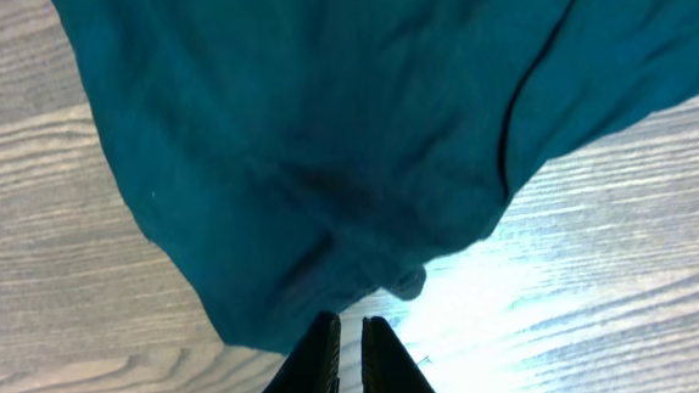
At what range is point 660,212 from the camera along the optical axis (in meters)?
0.21

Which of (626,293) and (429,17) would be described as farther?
(626,293)

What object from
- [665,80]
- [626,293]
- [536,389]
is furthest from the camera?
[536,389]

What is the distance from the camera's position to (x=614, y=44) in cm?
18.4

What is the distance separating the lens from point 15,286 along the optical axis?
10.16 inches

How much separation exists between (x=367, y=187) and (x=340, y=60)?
68 mm

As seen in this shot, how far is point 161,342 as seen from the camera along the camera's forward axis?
26.1cm

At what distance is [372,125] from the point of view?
0.21m

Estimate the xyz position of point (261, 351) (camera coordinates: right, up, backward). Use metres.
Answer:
(-0.057, -0.100, -0.257)

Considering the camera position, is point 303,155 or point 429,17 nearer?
point 429,17

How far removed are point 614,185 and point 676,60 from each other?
65 millimetres

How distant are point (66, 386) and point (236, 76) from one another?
0.831 ft

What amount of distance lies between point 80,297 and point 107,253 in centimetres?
4.0

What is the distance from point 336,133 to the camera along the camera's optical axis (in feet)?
0.69

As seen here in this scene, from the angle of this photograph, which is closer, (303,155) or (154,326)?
(303,155)

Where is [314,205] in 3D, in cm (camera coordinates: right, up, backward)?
(-1.9, -0.5, -22.0)

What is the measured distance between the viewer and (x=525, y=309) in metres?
0.23

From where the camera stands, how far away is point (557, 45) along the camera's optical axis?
186mm

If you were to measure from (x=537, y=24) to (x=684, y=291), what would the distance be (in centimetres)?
17.2

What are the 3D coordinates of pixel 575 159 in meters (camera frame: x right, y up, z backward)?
(0.118, 0.019, -0.204)

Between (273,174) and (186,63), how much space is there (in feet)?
0.24

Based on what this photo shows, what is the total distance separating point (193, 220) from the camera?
228 mm

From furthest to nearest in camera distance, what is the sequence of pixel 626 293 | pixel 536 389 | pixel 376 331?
pixel 536 389 > pixel 626 293 > pixel 376 331
